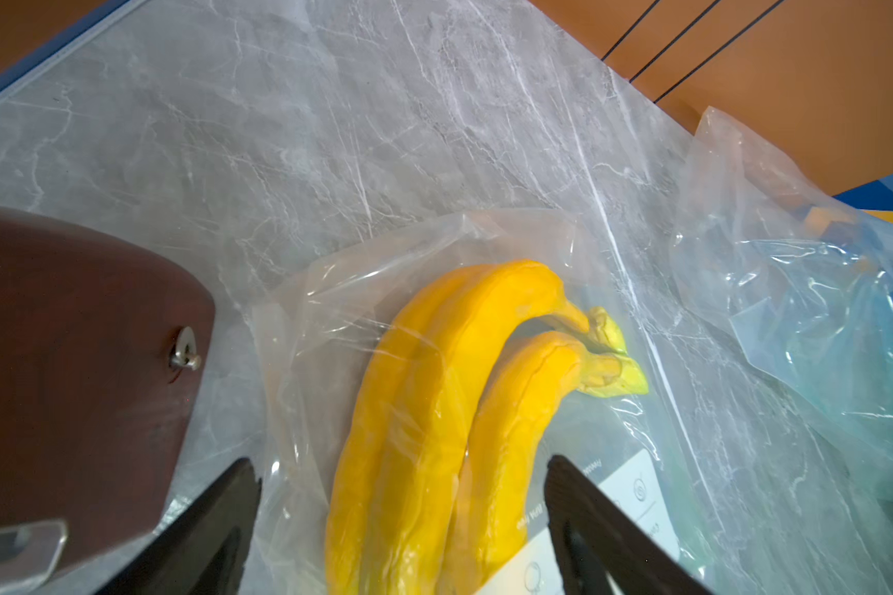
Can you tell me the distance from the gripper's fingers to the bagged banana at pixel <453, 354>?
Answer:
Roughly 58 millimetres.
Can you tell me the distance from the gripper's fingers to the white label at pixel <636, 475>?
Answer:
Roughly 150 millimetres.
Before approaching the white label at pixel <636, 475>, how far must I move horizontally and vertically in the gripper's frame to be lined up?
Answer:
Right 119 millimetres, then down 76 millimetres.
